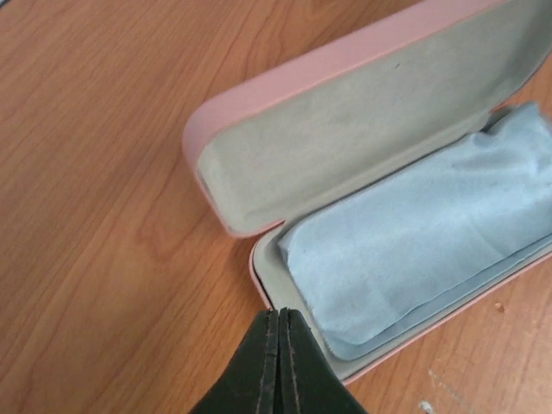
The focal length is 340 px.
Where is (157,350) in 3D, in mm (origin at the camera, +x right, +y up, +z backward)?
(-52, -64, -149)

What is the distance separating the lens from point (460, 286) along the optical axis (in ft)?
0.481

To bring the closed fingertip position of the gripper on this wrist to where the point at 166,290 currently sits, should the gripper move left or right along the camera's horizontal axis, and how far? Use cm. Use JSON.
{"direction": "left", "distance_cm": 5.2}

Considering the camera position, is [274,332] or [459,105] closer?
[274,332]

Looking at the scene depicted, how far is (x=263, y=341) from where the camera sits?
2.88 inches

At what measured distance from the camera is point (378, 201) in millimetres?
156

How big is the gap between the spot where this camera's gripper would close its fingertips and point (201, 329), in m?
0.069

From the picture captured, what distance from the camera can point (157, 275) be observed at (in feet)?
0.530

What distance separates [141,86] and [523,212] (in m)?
0.216

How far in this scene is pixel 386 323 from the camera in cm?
14.1

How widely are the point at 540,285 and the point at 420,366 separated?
0.068 metres

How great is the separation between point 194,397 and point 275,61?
0.185 m

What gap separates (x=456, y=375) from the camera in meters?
0.141

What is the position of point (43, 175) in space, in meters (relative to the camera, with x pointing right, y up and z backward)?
(-0.126, 0.018, -0.183)

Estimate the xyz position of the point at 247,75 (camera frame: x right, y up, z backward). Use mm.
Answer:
(-15, 80, -203)

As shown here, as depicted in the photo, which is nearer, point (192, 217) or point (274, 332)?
point (274, 332)

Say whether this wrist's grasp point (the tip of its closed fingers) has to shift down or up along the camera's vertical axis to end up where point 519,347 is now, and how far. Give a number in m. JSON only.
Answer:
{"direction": "down", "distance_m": 0.025}

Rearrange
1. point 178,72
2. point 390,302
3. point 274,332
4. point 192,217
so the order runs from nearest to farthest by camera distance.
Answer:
point 274,332 → point 390,302 → point 192,217 → point 178,72

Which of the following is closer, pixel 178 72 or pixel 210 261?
pixel 210 261

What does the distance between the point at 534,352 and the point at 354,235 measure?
9.0cm

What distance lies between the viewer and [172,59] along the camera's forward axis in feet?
0.687

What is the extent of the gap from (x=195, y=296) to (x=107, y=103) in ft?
0.418

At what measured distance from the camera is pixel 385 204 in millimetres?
157

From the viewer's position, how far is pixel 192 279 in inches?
6.31

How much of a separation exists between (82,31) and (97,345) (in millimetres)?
198

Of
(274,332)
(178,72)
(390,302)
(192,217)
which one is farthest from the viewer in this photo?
(178,72)

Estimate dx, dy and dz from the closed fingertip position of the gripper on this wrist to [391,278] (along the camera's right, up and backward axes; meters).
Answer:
(0.051, 0.003, -0.056)
